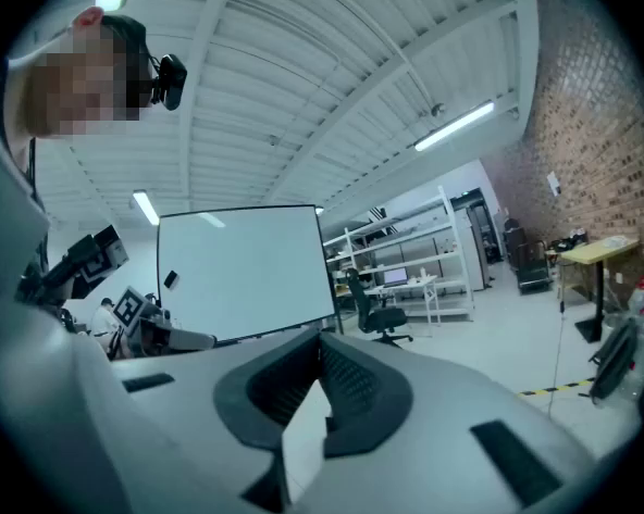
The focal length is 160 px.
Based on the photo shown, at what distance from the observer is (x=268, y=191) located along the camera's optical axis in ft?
10.113

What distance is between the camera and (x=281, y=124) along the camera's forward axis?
1.625m

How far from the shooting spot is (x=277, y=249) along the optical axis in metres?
1.169

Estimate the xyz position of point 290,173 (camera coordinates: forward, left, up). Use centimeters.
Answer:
(236.9, 48.8, 131.3)

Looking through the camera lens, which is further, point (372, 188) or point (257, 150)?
point (372, 188)

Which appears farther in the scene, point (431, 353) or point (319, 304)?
point (431, 353)

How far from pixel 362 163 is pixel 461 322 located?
122.46 inches

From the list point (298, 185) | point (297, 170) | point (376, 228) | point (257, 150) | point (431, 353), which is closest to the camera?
point (431, 353)

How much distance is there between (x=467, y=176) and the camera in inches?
168.50

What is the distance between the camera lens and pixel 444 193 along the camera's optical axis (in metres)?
1.963

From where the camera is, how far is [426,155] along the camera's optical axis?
252.6 cm

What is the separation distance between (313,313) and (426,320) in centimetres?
233.3

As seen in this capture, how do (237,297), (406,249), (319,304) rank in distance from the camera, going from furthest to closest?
(406,249), (319,304), (237,297)

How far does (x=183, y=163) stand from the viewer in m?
1.507

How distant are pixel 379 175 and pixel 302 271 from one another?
2766mm

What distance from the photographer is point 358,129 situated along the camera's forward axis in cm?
190.5

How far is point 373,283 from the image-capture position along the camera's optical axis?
142.26 inches

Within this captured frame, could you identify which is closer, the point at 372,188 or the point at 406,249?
the point at 372,188

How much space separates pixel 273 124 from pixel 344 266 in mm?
3109

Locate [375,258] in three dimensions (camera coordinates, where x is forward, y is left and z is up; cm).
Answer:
(482.3, -162.0, -4.1)

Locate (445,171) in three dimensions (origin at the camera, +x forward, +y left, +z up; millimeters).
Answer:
(2375, -2280, 1548)

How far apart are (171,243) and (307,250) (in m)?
0.992

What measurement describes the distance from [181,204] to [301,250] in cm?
309.4
